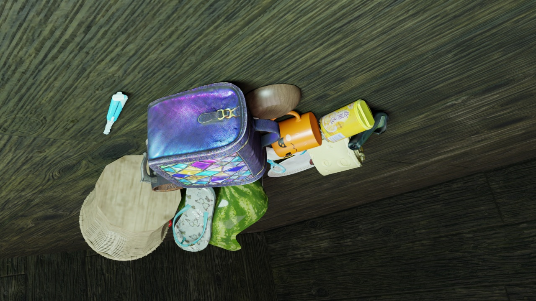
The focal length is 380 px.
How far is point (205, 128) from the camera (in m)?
0.64
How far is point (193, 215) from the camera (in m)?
0.92
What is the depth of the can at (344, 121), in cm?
84.6
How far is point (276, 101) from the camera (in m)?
0.71
